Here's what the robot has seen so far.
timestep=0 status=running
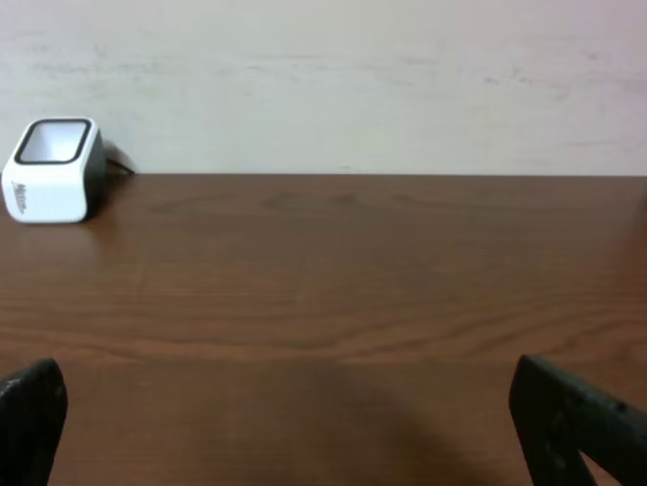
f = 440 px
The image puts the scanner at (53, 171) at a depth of 457 mm.
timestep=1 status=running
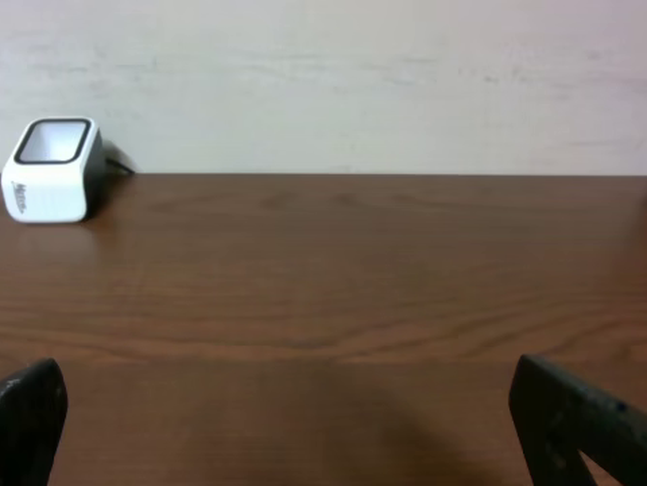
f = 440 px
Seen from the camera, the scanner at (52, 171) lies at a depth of 457 mm.
